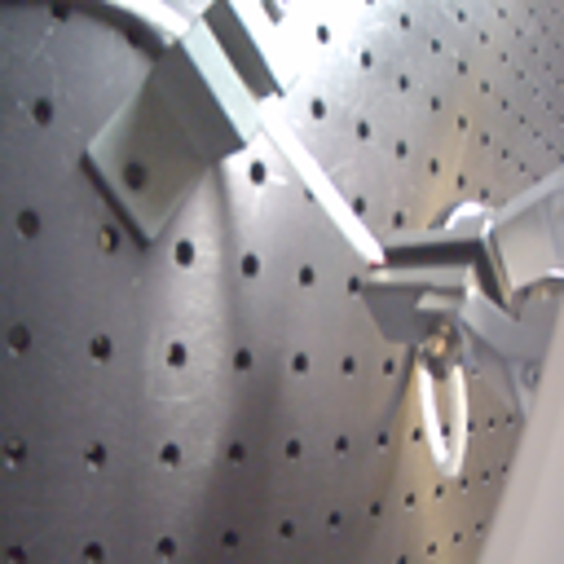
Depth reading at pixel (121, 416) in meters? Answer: 0.136 m
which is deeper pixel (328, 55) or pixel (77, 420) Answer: pixel (328, 55)
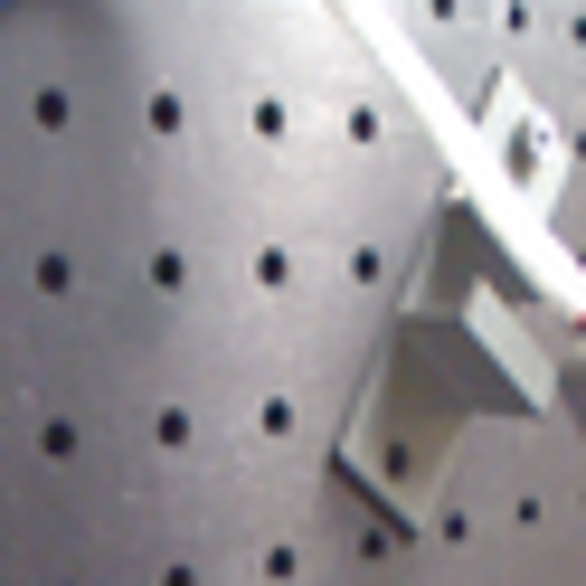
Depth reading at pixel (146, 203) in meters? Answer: 0.209 m
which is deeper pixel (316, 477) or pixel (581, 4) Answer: pixel (581, 4)
